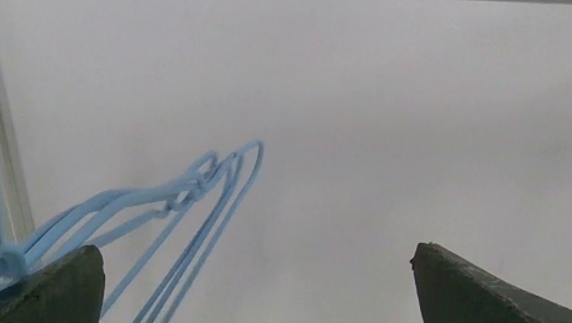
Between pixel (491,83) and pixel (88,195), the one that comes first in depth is pixel (491,83).
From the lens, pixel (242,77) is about 17.9 inches away.
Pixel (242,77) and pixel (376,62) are 4.4 inches apart.
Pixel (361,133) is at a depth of 17.8 inches.
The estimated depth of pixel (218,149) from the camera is 19.2 inches.
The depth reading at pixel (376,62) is 16.8 inches.
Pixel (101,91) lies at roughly 19.2 inches from the camera.
